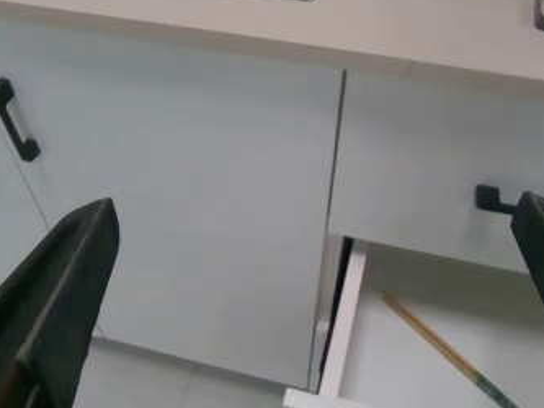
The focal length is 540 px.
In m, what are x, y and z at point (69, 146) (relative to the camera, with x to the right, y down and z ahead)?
(-0.209, -0.059, 0.555)

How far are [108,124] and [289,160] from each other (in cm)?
17.9

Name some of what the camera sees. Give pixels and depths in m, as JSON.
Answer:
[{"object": "drawer", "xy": [445, 363], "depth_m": 0.640}]

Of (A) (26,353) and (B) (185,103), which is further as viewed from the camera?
(B) (185,103)

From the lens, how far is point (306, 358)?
76.0 centimetres

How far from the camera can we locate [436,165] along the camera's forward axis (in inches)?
17.63

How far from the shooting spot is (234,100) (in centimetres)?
45.3

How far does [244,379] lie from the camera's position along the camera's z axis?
37.42 inches

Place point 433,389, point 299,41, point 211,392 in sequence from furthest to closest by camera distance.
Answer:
point 211,392, point 433,389, point 299,41

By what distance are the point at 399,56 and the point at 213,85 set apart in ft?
0.513

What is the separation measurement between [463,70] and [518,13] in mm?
96

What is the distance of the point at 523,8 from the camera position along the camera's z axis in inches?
16.56

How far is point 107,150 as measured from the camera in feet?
1.784

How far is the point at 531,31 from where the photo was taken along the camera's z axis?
39.8 centimetres

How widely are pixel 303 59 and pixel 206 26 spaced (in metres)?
0.073

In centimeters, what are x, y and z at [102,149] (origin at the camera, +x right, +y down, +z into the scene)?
(-17.2, -5.5, 54.6)

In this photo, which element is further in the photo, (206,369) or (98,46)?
(206,369)

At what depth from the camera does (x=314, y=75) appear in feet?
1.355
